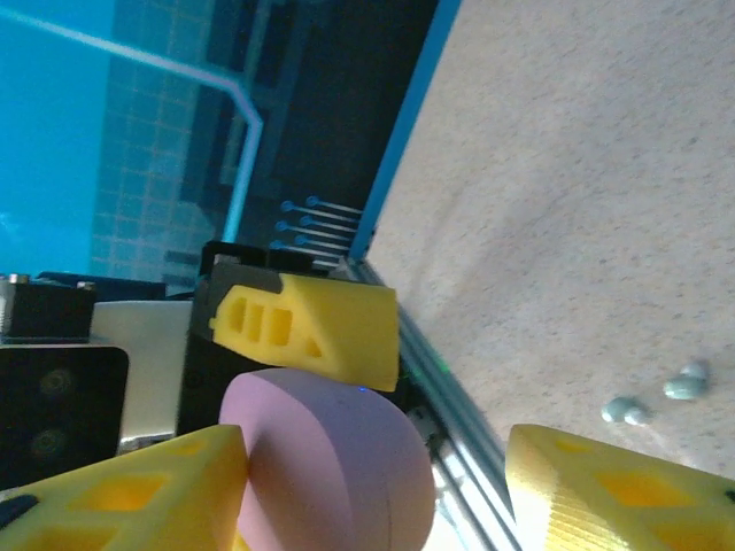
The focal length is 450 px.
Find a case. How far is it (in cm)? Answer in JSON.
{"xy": [333, 471], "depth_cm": 7.8}
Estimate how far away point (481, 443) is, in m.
0.458
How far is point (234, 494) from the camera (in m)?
0.086
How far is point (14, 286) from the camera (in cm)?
13.2
